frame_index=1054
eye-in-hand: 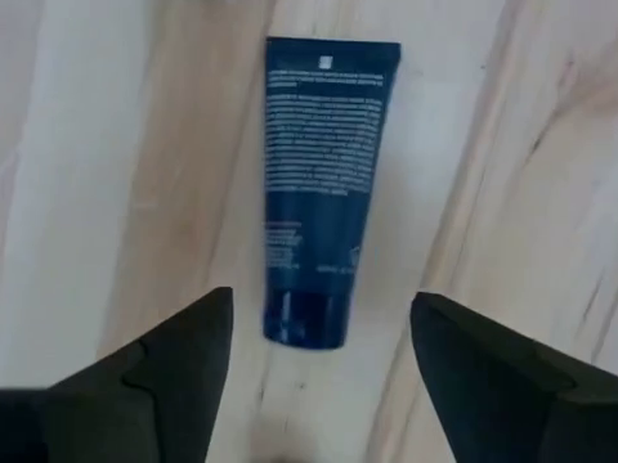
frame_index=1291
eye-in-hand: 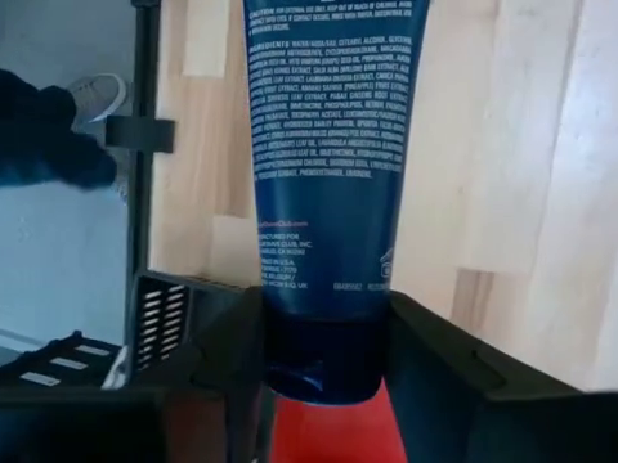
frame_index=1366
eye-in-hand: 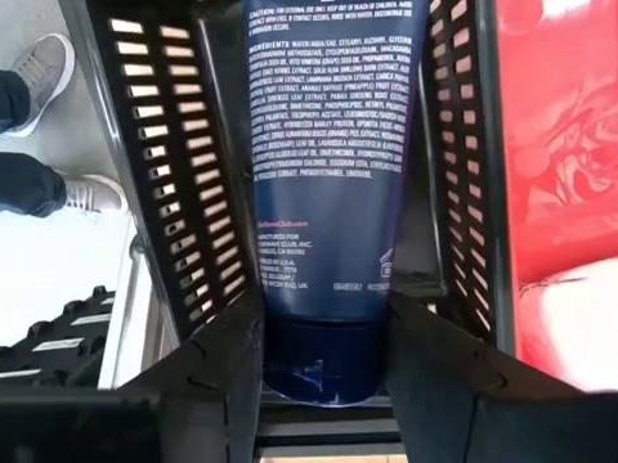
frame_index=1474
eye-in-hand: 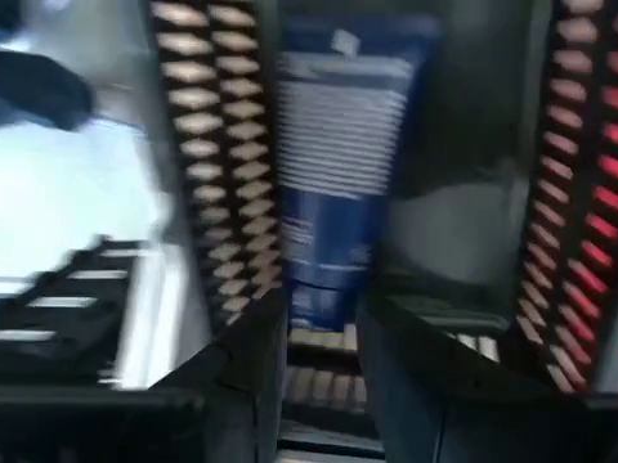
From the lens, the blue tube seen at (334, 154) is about 130mm away.
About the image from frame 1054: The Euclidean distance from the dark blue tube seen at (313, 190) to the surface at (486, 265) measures 73mm.
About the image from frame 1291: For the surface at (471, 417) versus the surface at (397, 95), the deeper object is the surface at (397, 95).
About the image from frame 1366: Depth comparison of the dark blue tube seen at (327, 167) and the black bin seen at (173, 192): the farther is the black bin.
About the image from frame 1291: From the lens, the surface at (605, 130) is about 257mm away.
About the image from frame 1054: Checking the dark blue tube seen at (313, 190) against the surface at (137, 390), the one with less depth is the surface at (137, 390).
